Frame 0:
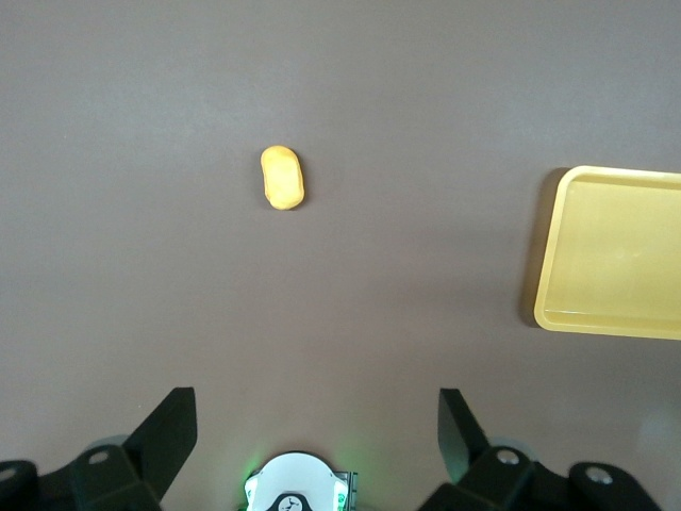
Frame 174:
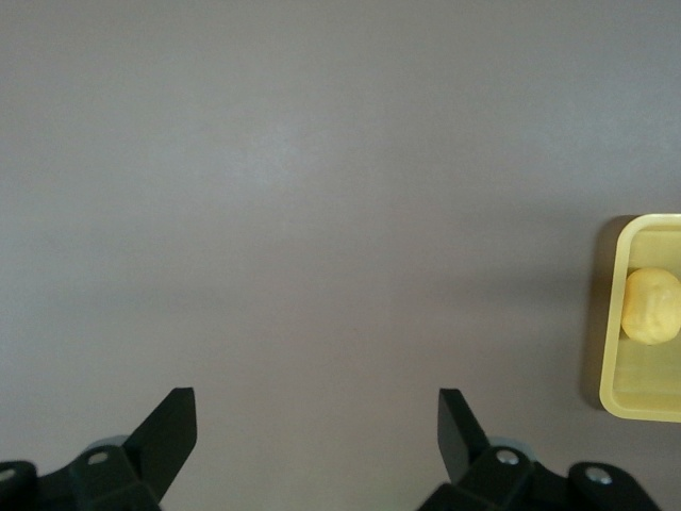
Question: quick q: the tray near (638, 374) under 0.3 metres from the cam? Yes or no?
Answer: No

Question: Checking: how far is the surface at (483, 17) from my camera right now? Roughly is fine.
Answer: About 0.49 metres

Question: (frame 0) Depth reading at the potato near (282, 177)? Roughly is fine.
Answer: About 0.59 metres

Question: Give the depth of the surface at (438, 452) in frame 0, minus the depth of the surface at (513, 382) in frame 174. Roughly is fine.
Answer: 0.18 metres

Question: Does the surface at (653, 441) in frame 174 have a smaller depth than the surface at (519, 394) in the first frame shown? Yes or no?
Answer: Yes

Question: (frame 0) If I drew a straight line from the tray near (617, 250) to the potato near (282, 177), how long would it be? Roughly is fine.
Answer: About 0.55 metres

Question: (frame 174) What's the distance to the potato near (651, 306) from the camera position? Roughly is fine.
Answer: About 0.48 metres

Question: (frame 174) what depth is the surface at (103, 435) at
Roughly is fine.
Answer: About 0.69 metres

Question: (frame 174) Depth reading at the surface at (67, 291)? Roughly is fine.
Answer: About 0.65 metres

